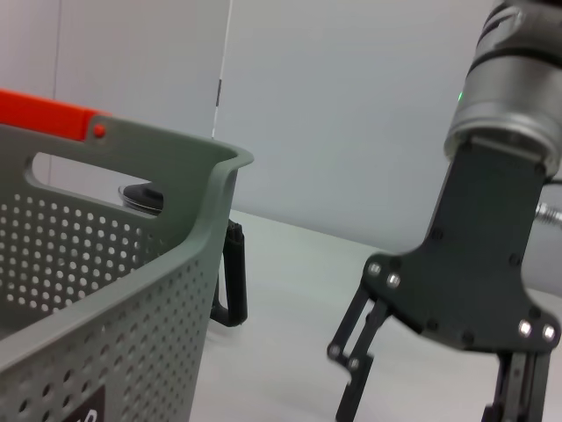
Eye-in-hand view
<question>distance from camera to the point at (139, 99)?
a) 358 mm
b) 648 mm</question>
<answer>b</answer>
<question>distance from camera to the point at (54, 83)?
a) 168 mm
b) 516 mm
c) 295 mm</question>
<answer>b</answer>
<question>distance from camera to the point at (32, 68)?
a) 486 mm
b) 801 mm
c) 1321 mm</question>
<answer>a</answer>
